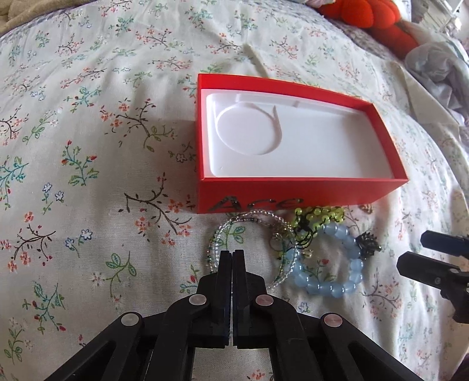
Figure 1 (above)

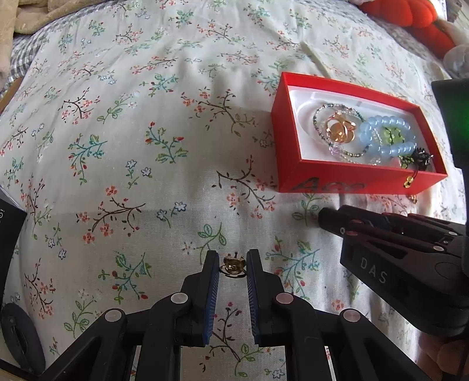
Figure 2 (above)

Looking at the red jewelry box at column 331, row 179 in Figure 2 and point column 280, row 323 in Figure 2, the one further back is the red jewelry box at column 331, row 179 in Figure 2.
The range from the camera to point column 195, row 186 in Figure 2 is 17.1 centimetres.
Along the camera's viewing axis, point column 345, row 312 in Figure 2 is 6.3 centimetres out.
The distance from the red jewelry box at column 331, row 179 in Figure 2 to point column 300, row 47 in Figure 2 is 28.1 centimetres.
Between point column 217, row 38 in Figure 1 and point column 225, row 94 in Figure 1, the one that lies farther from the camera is point column 217, row 38 in Figure 1.
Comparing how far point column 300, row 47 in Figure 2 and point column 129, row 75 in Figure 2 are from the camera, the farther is point column 300, row 47 in Figure 2.
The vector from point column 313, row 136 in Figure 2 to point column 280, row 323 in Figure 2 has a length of 14.8 centimetres.
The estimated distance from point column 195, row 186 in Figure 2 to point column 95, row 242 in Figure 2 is 9.7 centimetres.
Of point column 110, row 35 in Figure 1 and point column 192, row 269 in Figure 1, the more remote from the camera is point column 110, row 35 in Figure 1.
